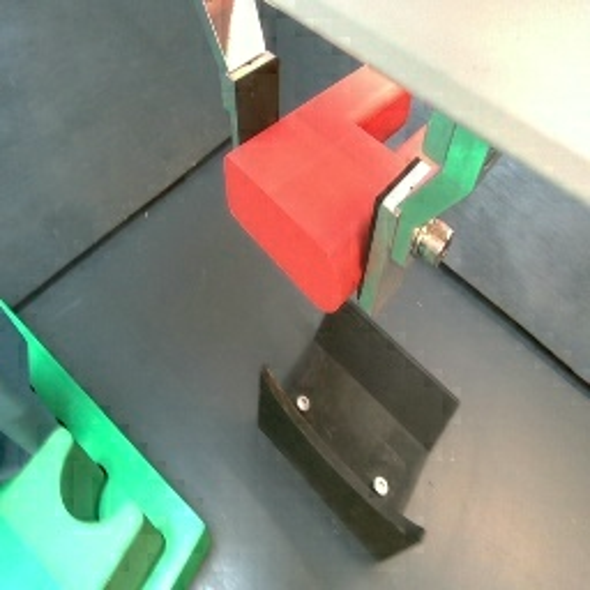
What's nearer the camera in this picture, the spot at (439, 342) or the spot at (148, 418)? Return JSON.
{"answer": "spot at (148, 418)"}

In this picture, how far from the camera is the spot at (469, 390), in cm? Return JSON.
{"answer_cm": 32.8}

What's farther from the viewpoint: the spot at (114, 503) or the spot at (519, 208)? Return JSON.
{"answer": "spot at (519, 208)"}

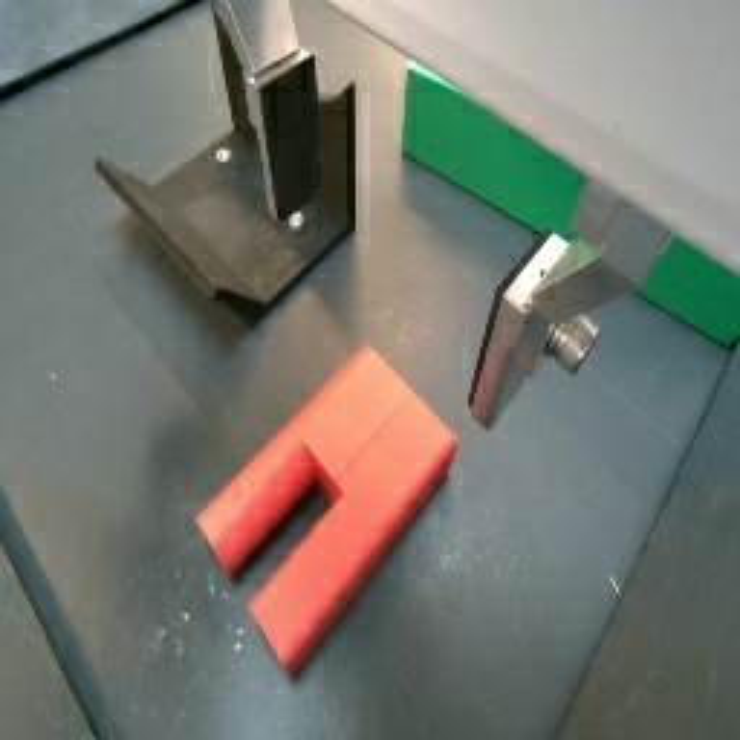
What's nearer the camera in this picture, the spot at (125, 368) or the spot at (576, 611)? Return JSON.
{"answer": "spot at (576, 611)"}

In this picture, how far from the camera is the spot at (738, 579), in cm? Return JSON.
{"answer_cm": 16.4}

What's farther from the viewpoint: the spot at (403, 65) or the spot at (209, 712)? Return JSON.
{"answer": "spot at (403, 65)"}

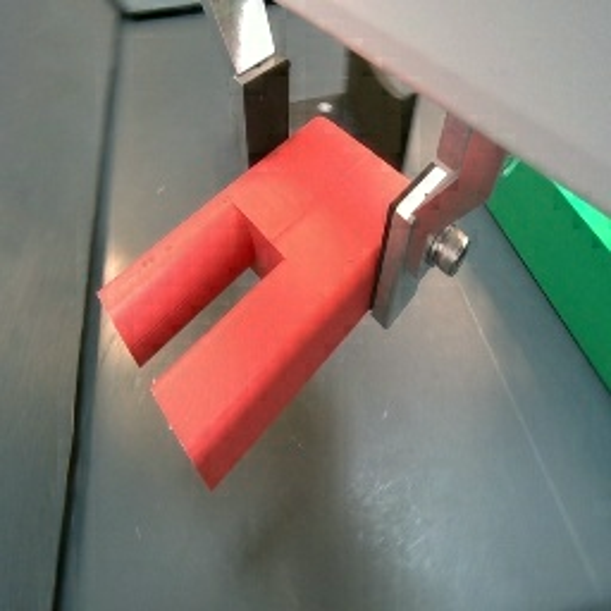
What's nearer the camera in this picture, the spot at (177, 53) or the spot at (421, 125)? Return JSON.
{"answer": "spot at (421, 125)"}

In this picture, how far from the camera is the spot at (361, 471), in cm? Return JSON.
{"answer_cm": 20.2}

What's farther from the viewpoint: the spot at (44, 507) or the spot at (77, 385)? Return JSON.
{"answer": "spot at (77, 385)"}

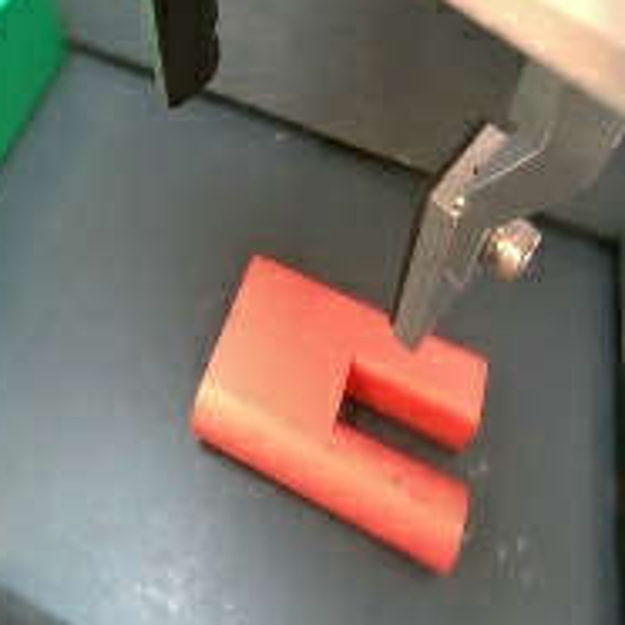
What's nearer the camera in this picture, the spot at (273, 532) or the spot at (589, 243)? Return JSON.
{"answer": "spot at (273, 532)"}

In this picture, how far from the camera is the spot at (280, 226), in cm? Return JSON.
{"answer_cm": 26.2}

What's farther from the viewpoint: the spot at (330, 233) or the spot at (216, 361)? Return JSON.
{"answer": "spot at (330, 233)"}

